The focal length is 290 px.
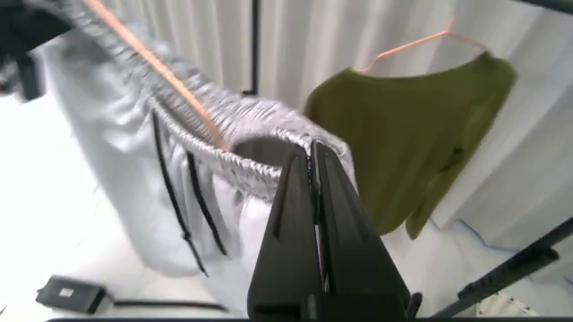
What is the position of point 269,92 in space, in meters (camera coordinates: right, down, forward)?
(-0.081, -0.374, 1.576)

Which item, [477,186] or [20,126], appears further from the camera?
[20,126]

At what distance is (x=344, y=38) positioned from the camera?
1.17 m

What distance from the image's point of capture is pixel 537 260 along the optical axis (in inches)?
20.97

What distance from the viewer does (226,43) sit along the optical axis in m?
1.50

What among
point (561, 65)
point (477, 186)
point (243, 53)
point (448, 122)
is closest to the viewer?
point (448, 122)

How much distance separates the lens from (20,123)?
5.159ft

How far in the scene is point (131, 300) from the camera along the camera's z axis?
1053 mm

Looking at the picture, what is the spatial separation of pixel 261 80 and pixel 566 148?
1295 mm

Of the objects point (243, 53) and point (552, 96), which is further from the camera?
point (243, 53)

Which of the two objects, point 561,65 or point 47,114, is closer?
point 561,65

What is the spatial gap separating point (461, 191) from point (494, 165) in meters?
0.19

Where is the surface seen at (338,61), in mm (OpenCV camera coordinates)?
(239, -434, 1249)

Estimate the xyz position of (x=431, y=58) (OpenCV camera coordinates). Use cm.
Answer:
(51.5, -35.9, 99.7)

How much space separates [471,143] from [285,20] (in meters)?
0.93

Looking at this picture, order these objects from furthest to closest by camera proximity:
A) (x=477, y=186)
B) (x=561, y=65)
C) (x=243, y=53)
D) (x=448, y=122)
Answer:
(x=243, y=53) → (x=477, y=186) → (x=561, y=65) → (x=448, y=122)

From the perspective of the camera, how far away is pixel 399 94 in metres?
0.51

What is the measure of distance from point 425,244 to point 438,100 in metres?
0.99

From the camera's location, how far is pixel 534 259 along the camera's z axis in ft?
1.76

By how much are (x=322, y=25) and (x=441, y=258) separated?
114.6cm

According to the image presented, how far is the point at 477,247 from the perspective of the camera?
1.32 metres

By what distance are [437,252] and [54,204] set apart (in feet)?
5.71

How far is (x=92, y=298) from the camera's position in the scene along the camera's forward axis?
1.01m
